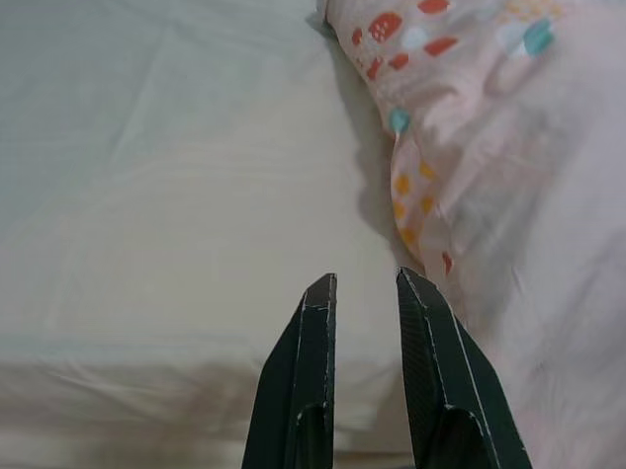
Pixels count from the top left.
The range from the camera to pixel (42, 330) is 0.289 m.
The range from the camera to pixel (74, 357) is 0.290 m.
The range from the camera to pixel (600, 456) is 0.228 m.
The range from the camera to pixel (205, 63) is 0.516 m.
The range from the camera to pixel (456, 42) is 0.342 m.
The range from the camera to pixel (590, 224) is 0.216 m.
